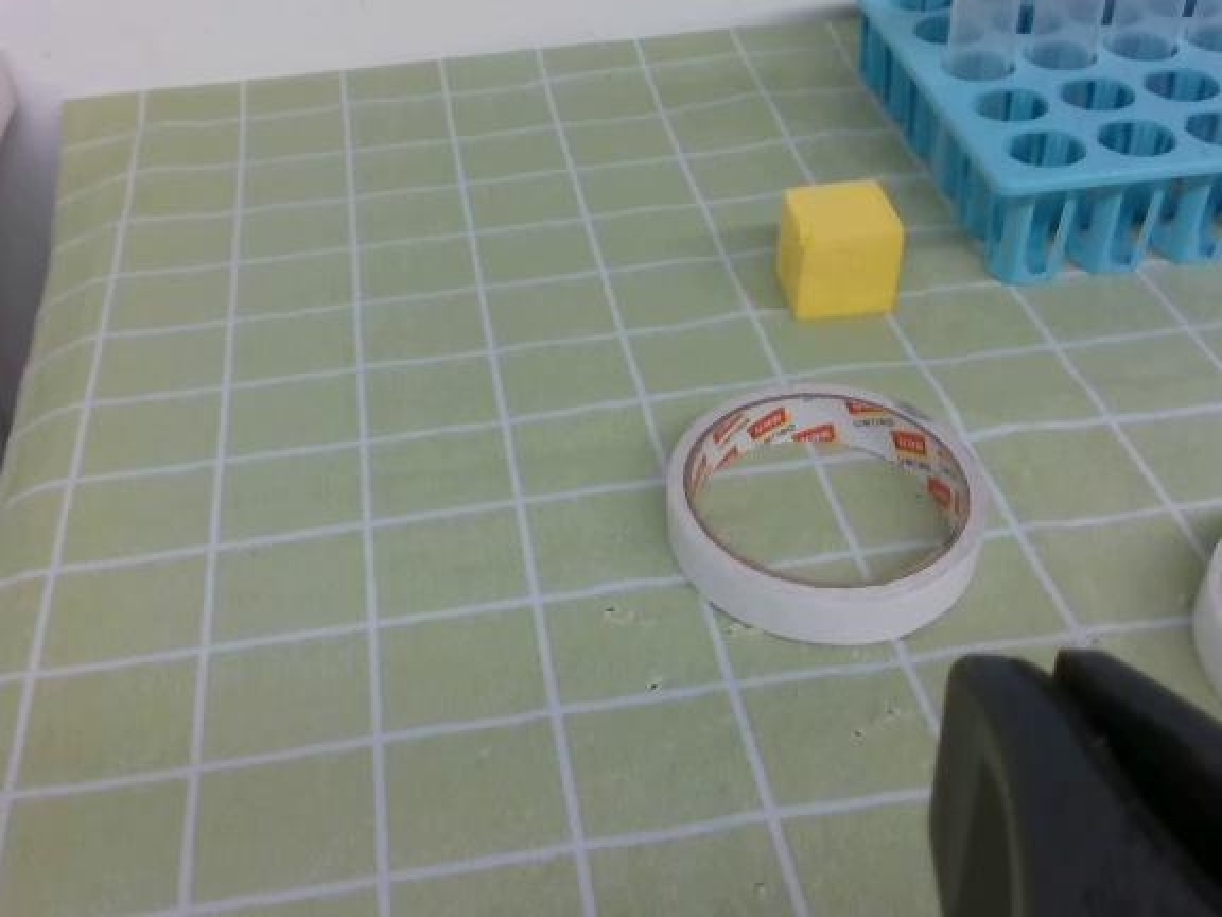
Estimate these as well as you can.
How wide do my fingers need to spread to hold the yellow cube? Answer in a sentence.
To grasp the yellow cube, the gripper must open about 4.6 centimeters.
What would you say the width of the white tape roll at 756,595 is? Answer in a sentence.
The real-world width of the white tape roll at 756,595 is close to 9.1 centimeters.
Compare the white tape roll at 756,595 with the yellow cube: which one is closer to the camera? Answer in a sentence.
Of the white tape roll at 756,595 and the yellow cube, the one in front from the camera's view is the white tape roll.
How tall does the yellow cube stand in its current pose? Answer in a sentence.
As it sits, the yellow cube is 3.7 centimeters tall.
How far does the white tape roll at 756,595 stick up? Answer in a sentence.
As it sits, the white tape roll at 756,595 is 1.9 centimeters tall.
